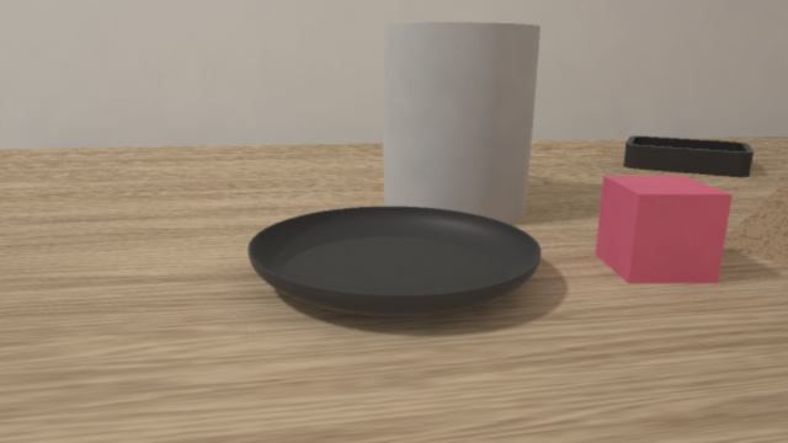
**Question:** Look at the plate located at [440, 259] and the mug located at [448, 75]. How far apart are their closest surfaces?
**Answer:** 21 mm

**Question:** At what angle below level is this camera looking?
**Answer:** 15 degrees

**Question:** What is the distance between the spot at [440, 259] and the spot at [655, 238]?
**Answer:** 103 mm

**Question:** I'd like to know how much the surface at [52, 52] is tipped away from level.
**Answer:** 90 degrees

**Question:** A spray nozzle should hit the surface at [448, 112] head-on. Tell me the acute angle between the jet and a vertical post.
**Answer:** 90 degrees

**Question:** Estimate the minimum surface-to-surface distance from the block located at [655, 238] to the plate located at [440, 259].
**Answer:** 43 mm

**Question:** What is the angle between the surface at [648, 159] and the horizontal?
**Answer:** 90 degrees

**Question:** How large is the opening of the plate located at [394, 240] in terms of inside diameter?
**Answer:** 135 mm

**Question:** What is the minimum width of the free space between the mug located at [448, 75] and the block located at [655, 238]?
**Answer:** 68 mm

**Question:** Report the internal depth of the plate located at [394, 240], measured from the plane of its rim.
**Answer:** 15 mm

